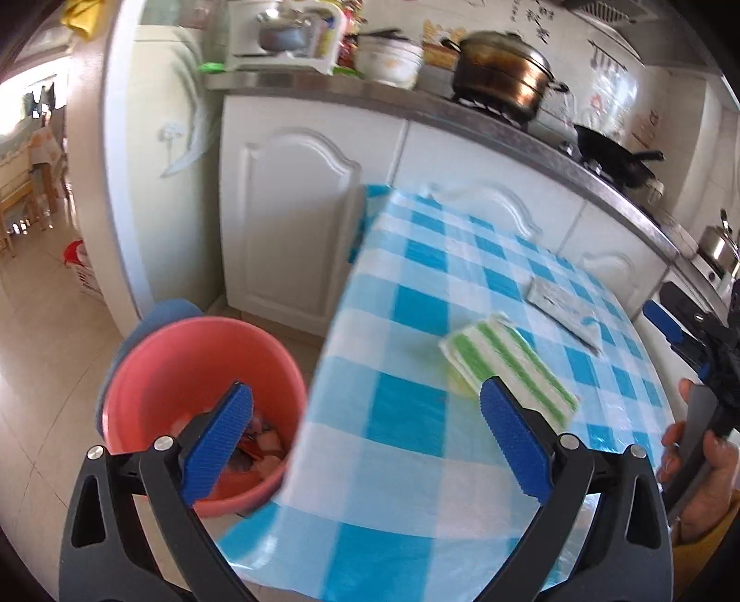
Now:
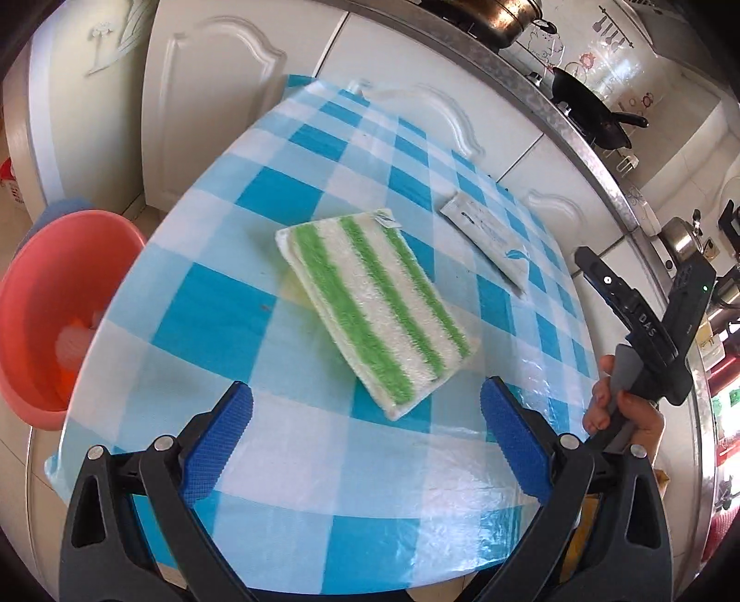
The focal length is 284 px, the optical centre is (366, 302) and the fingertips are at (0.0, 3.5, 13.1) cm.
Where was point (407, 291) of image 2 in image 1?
[532, 372]
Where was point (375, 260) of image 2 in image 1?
[508, 353]
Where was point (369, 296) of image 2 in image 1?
[512, 380]
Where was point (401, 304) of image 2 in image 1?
[531, 382]
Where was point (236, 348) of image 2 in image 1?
[429, 433]
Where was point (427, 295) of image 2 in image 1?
[544, 372]
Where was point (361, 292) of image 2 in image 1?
[507, 378]
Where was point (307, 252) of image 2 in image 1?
[465, 355]
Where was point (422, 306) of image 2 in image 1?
[543, 380]
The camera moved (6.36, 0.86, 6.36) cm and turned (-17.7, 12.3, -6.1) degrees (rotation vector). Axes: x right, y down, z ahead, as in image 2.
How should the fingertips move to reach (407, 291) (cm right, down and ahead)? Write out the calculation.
Same point in image 1: (532, 372)
Lens distortion: too large to triangulate
Estimated depth: about 17.8 cm
Right of the camera = (x - centre x) * depth / focal length = (407 - 366) * 17.8 / 284 = 2.6 cm
Down from the camera = (y - centre y) * depth / focal length = (291 - 302) * 17.8 / 284 = -0.7 cm
Offset = (right, down, depth) - fingertips = (2.6, -0.7, 17.8) - (0.0, 3.5, 13.1) = (2.6, -4.2, 4.7) cm
Would the fingertips close on that exact spot? no
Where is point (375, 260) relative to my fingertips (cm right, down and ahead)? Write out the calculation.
Same point in image 1: (508, 353)
Lens distortion: too large to triangulate
Estimated depth: about 17.6 cm
Right of the camera = (x - centre x) * depth / focal length = (375 - 366) * 17.6 / 284 = 0.6 cm
Down from the camera = (y - centre y) * depth / focal length = (260 - 302) * 17.6 / 284 = -2.6 cm
Offset = (right, down, depth) - fingertips = (0.6, -2.6, 17.6) - (0.0, 3.5, 13.1) = (0.6, -6.1, 4.5) cm
Would the fingertips close on that exact spot? no
